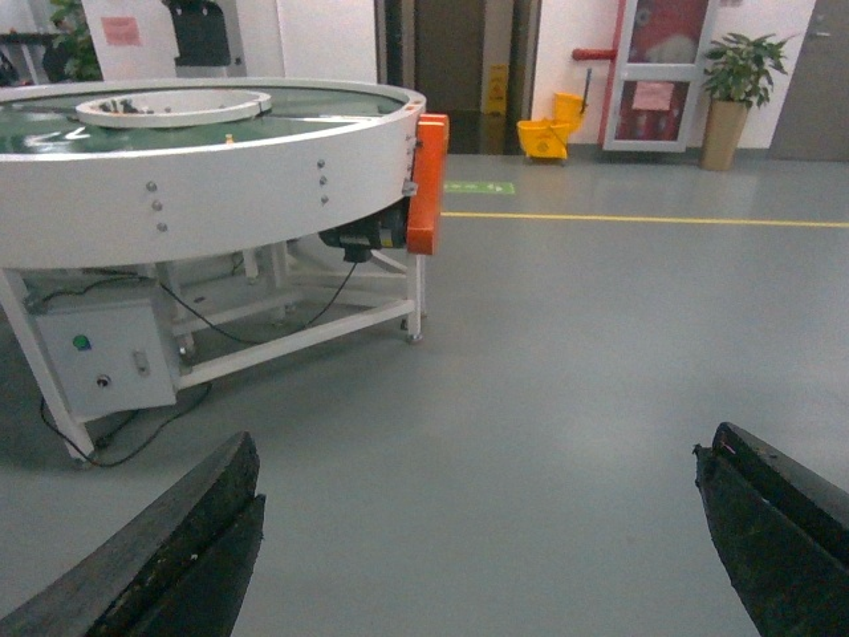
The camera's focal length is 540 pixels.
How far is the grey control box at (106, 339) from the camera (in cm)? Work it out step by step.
Physical span ≈ 31.8 cm
Opposite edges: (97, 290), (121, 411)
Span in the image = √((121 - 97)² + (411 - 290)²) = 123 px
Depth = focal length × physical span / span in the image = 540 × 31.8 / 123 = 139.6 cm
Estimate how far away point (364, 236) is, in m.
1.659
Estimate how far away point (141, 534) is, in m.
0.072
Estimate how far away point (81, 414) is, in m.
1.359
